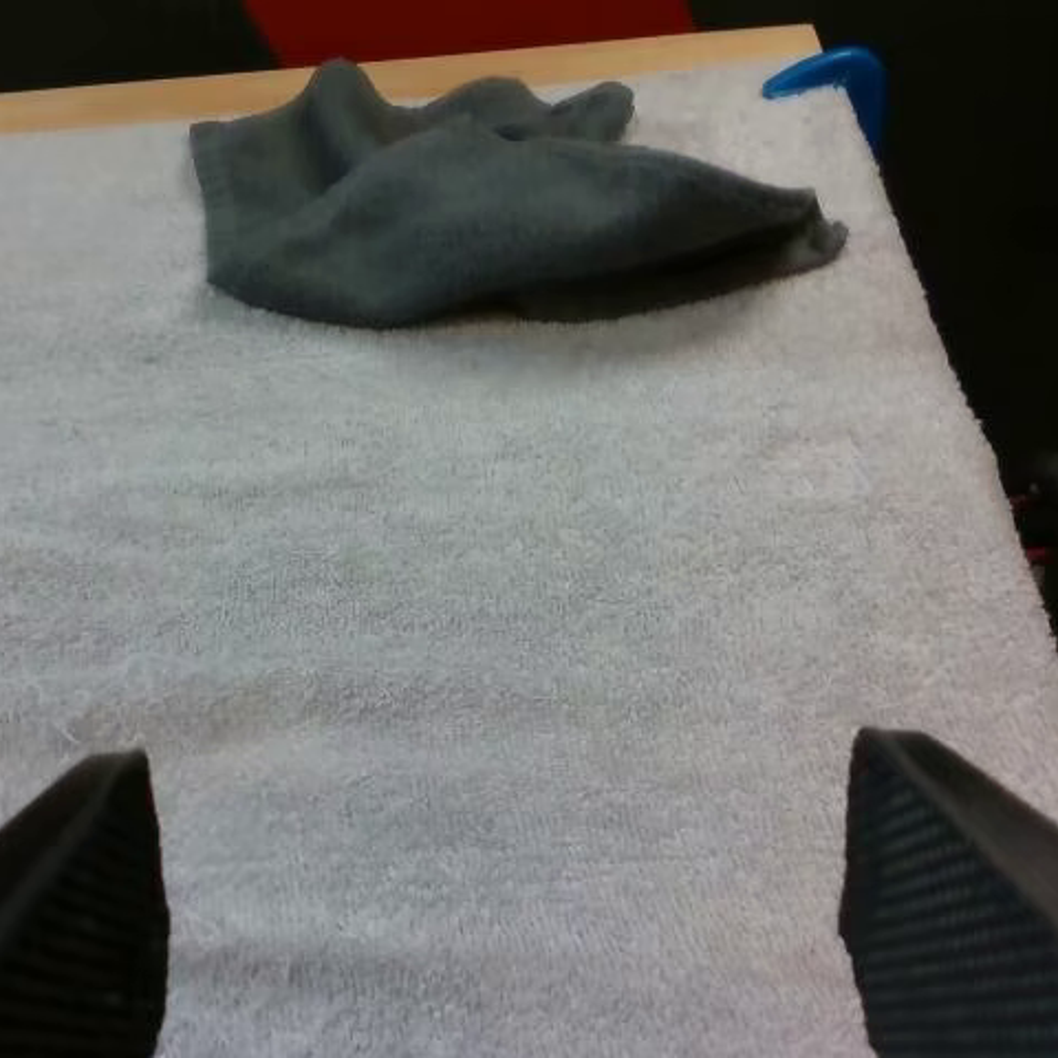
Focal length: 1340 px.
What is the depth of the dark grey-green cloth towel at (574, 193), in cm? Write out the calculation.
True size ≈ 26.9 cm
Opposite edges: (203, 193), (814, 193)
Size in pixels = 814 - 203 = 611 px
Distance from the camera = focal length · true size / size in pixels = 1340 · 26.9 / 611 = 59.0 cm
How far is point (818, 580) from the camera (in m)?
0.42
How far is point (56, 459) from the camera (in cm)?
50.3
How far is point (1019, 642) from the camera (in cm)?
39.8
